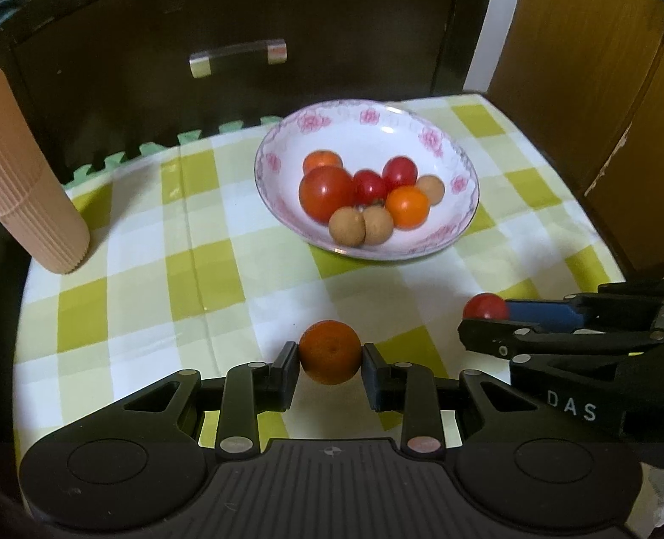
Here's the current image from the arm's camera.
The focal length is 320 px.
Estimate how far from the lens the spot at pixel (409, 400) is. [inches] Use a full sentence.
The spot at pixel (409, 400) is at a depth of 3.1 inches.
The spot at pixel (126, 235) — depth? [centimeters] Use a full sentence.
The distance from the camera to the spot at pixel (126, 235) is 23.3 centimeters.
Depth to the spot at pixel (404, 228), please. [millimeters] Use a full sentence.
The depth of the spot at pixel (404, 228) is 235 millimeters.
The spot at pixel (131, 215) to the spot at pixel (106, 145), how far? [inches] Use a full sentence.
distance from the spot at pixel (131, 215) to the spot at pixel (106, 145) is roughly 4.6 inches
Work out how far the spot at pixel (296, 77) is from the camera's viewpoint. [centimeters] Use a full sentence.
Seen from the camera, the spot at pixel (296, 77) lies at a depth of 28.7 centimeters.
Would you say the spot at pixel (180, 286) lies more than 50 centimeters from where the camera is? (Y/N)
N
